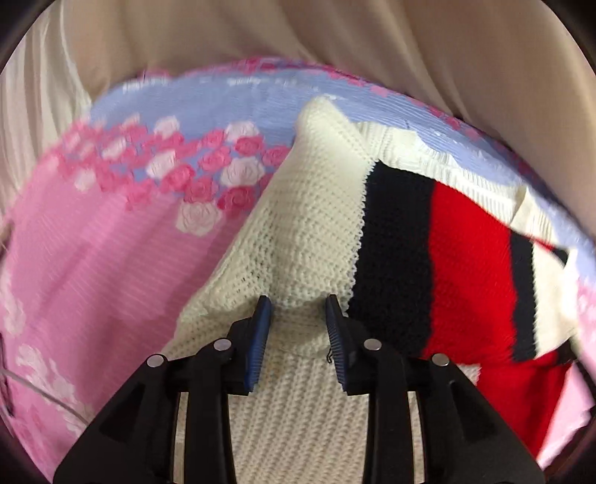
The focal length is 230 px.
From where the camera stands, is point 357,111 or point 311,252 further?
point 357,111

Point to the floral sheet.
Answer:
[92, 260]

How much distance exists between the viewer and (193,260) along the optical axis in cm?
15.1

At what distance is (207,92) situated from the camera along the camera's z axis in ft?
0.83

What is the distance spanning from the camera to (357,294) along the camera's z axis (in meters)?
0.12

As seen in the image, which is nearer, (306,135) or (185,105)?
(306,135)

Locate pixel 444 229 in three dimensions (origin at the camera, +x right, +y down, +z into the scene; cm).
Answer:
(10.6, -0.9, 14.1)

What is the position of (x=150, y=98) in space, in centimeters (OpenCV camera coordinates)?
(-23.6, -23.1, 25.7)

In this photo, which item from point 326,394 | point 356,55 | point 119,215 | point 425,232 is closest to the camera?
point 326,394

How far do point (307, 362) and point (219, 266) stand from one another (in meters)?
0.07

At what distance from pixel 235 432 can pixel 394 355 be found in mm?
103

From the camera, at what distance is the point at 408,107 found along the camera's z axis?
0.29m

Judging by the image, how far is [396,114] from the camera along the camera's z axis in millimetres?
266

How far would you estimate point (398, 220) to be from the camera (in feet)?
0.47

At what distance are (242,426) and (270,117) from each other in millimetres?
277

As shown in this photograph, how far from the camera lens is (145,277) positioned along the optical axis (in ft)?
0.46

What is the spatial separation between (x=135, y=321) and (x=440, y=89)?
48.3 cm

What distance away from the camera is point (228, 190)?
0.590ft
